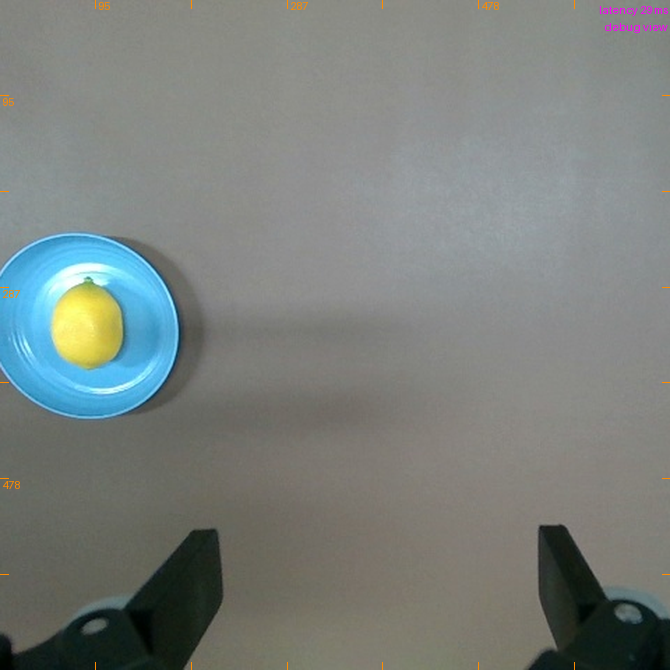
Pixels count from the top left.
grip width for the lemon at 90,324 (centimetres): 7.6
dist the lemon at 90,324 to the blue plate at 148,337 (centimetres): 6.6
